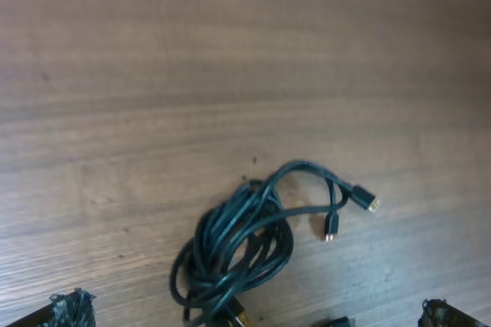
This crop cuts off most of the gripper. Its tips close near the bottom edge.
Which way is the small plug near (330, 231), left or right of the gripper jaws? right
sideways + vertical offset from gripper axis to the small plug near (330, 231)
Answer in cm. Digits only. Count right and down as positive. (6.8, 11.2)
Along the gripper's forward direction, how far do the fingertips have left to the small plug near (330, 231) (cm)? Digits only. 21.7
